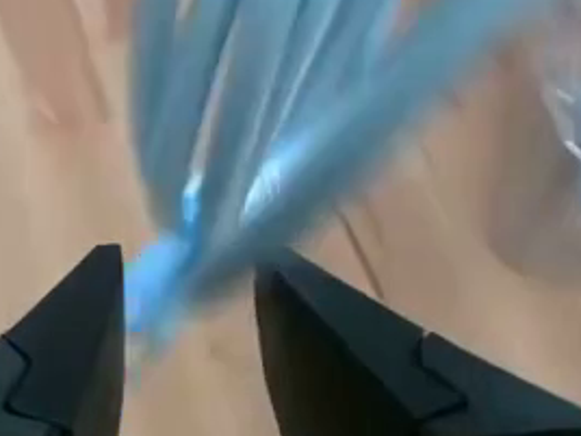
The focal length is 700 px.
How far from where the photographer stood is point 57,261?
31.6 centimetres

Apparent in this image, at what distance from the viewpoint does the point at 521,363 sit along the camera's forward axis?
13.36 inches

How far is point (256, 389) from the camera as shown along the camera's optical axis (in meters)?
0.312

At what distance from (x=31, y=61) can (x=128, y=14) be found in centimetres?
6.1

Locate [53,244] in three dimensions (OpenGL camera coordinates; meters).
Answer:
(-0.111, -0.013, -0.319)

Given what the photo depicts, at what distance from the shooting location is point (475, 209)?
366mm

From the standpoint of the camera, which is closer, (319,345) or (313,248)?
(319,345)

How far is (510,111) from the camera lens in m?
0.392

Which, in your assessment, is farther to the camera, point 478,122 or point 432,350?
point 478,122

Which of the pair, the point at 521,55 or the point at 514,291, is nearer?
the point at 514,291

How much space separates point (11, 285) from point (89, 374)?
0.264 metres

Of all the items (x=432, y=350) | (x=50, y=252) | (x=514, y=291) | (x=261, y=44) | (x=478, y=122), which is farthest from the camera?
(x=478, y=122)

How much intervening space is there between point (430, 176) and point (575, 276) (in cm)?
7.7

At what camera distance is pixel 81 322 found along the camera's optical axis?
0.077m

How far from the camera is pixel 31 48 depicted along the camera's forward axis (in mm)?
358

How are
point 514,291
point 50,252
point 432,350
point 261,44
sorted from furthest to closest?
1. point 514,291
2. point 50,252
3. point 261,44
4. point 432,350

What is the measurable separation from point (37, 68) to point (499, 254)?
246 mm

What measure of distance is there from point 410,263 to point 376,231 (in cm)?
2.1

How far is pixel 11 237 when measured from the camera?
31.6 centimetres

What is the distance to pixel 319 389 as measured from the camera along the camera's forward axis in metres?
0.091

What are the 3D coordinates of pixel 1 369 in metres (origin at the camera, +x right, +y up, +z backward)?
(-0.027, -0.015, -0.065)

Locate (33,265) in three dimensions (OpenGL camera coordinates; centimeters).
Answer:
(-11.8, -2.3, -31.3)

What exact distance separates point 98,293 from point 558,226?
32.1cm
